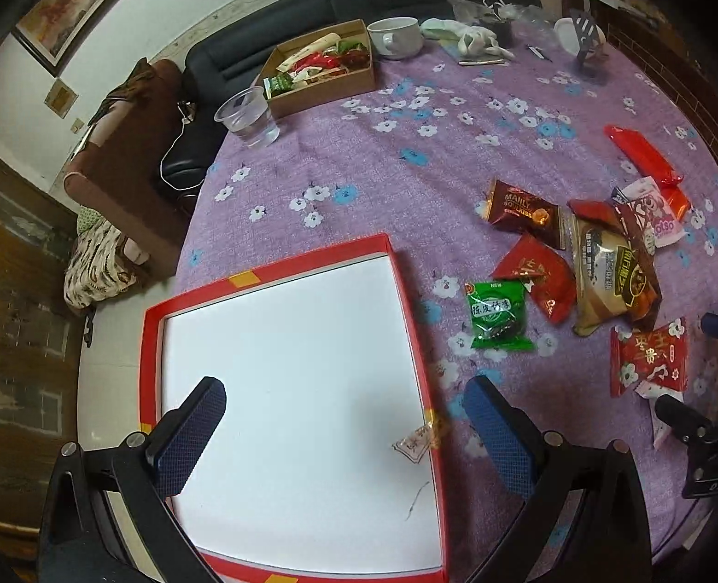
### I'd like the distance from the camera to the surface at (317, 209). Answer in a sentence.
That's 26.7 cm.

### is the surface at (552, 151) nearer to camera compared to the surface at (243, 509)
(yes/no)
No.

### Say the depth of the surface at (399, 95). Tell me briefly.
Roughly 30.4 cm.

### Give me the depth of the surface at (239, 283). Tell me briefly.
Looks like 23.2 cm.

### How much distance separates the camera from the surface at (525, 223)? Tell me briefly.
Looks like 19.4 cm.

